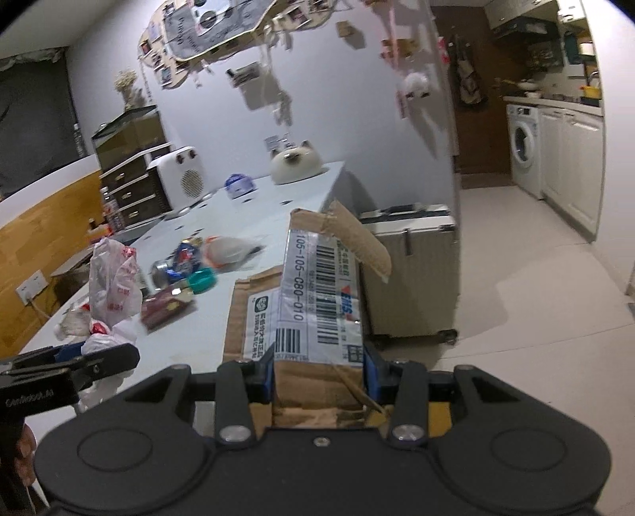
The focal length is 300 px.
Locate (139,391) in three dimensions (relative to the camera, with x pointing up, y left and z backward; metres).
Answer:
(-0.034, 0.055, -0.070)

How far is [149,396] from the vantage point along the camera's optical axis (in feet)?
0.239

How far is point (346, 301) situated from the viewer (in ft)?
0.439

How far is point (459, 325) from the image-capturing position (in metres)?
1.214

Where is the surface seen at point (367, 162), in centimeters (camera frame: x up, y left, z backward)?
(42.8, -16.1, -104.6)

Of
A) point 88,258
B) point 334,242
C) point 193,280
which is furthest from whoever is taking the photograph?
point 88,258

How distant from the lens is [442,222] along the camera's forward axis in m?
0.927

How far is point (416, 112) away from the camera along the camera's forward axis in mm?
902

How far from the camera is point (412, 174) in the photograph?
3.397 ft

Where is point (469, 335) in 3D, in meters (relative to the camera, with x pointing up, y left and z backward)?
(-0.256, -0.621, -1.148)

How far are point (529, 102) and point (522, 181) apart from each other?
0.797 metres

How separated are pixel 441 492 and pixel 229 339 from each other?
16.5 centimetres

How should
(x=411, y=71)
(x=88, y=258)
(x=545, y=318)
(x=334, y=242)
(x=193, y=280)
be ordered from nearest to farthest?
(x=334, y=242), (x=193, y=280), (x=411, y=71), (x=88, y=258), (x=545, y=318)

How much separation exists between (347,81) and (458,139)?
7.514ft

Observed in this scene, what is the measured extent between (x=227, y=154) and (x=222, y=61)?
40.8 cm

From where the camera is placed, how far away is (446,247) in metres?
0.926

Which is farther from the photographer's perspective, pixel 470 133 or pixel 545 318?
pixel 470 133

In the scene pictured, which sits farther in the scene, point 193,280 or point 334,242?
point 193,280

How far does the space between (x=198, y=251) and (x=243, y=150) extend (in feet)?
2.505

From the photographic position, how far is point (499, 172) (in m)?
2.652

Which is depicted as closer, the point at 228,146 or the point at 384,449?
the point at 384,449

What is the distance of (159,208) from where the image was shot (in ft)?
3.472

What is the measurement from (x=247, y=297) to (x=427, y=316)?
103.1cm
